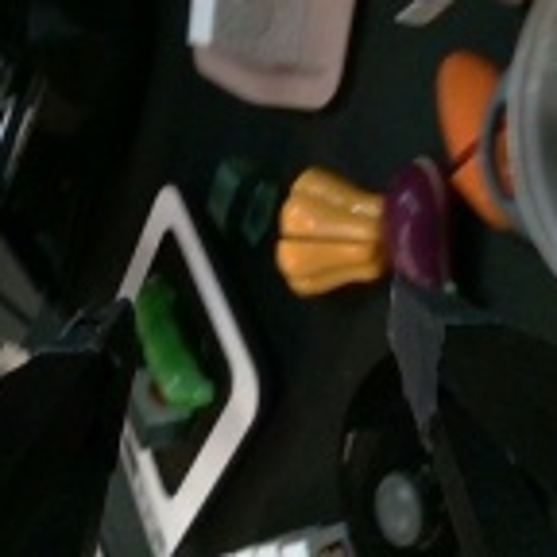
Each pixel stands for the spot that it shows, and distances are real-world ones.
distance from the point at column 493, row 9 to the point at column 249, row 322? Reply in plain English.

About 20.7 centimetres apart.

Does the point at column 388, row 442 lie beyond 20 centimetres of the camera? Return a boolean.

true

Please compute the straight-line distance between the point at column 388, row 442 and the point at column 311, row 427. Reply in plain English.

About 6.7 centimetres apart.

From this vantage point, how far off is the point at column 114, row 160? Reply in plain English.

About 55.5 centimetres from the camera.

